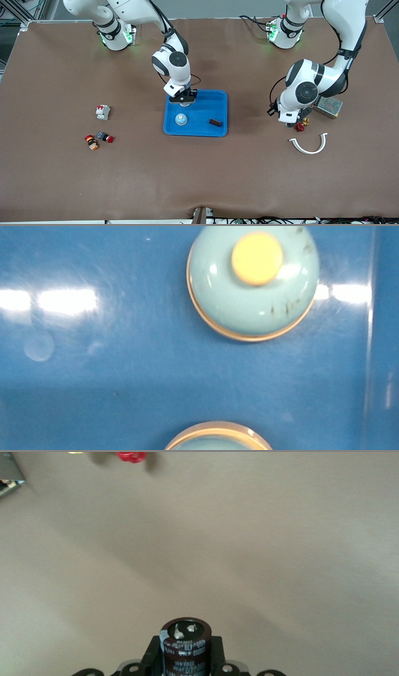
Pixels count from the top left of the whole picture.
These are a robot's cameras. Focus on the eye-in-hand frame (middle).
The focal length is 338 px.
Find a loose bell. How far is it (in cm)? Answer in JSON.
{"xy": [253, 271], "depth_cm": 13.1}
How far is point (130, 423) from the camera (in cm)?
17.7
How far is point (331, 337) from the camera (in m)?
0.177
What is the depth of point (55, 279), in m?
0.172
